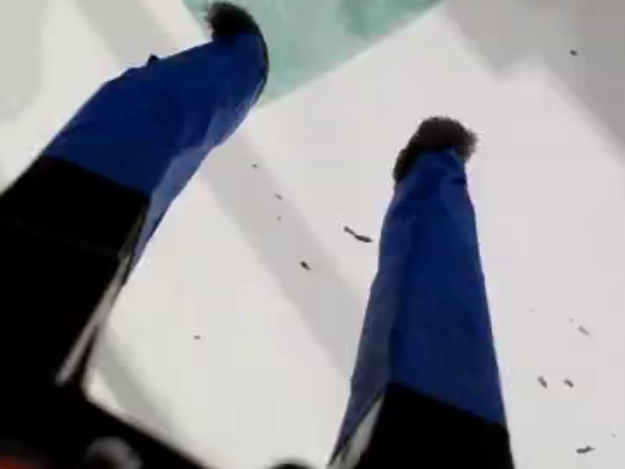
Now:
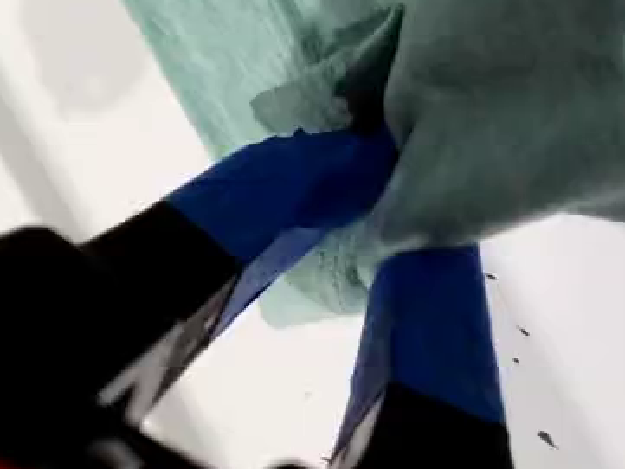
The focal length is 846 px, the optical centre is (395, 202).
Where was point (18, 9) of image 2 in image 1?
out of view
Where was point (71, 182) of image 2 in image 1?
[7, 168]
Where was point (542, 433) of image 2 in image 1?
[315, 256]
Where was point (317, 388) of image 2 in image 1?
[185, 280]
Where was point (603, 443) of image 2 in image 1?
[346, 249]
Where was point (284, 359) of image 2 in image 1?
[162, 264]
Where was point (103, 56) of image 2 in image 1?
[21, 62]
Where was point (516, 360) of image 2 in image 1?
[291, 207]
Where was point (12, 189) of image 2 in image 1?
out of view
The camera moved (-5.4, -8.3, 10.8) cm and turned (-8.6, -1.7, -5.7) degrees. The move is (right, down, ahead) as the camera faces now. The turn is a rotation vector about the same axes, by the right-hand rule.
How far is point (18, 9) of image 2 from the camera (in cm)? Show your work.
In image 1: out of view, so can't triangulate
Estimated depth ≈ 24.3 cm
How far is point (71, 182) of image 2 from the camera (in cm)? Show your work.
In image 1: (7, 168)
Lens distortion: small
With the camera's turn undone = (7, 168) rotated by (8.6, 1.7, 5.7) degrees = (41, 3)
Parallax in y = 3 - 182 = -179 px
Pixels from centre = 3 - 202 = -199 px
Depth = (focal length · move down - pixels from centre · move ahead) / parallax = (846 · (-8.3) - (-199) · 10.8) / (-179) = (-7021.8 - (-2149.2)) / (-179) = -4872.6 / (-179) = 27.2 cm
